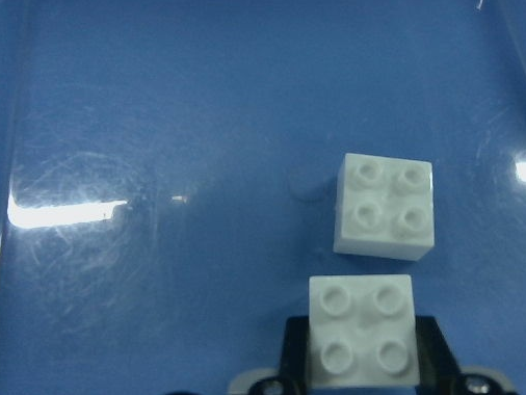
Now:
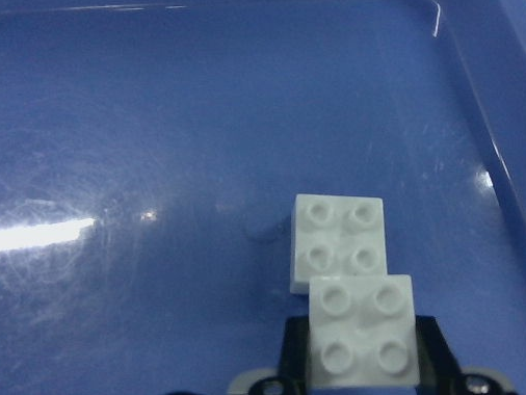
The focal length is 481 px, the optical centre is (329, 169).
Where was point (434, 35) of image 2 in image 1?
[480, 4]
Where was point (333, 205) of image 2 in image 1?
[382, 165]
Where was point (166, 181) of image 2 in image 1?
[213, 139]
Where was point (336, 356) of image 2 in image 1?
moved
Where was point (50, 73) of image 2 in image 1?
[99, 30]
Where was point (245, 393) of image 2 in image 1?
on the gripper
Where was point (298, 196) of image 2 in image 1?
[347, 156]
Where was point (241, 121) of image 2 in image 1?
[287, 83]
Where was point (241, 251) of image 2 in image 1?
[287, 209]
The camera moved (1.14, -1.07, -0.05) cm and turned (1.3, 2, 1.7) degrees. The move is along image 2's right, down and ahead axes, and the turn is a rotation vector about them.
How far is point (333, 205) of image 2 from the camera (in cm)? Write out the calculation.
Match in image 1: (382, 165)
Lens distortion: small
Without the rotation = (382, 165) rotated by (-1.3, -2, -1.7) degrees = (365, 175)
Shift in x = 365 - 333 = 32 px
Pixels from centre = 365 - 329 = 36 px
Depth = (focal length * move right - pixels from centre * move ahead) / shift = (481 * 1.14 - 36 * (-0.05)) / 32 = (548.34 - (-1.8)) / 32 = 550.14 / 32 = 17.2 cm
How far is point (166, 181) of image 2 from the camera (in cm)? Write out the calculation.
Match in image 1: (213, 139)
Lens distortion: small
Without the rotation = (213, 139) rotated by (-1.3, -2, -1.7) degrees = (195, 153)
Shift in x = 195 - 166 = 29 px
Pixels from centre = 195 - 329 = -134 px
Depth = (focal length * move right - pixels from centre * move ahead) / shift = (481 * 1.14 - (-134) * (-0.05)) / 29 = (548.34 - 6.7) / 29 = 541.64 / 29 = 18.7 cm
